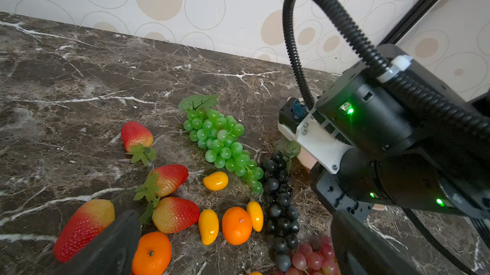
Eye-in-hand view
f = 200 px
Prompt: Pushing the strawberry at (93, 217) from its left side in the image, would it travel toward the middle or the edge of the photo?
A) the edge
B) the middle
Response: B

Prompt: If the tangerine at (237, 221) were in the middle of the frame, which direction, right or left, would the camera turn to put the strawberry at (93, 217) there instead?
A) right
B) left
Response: B

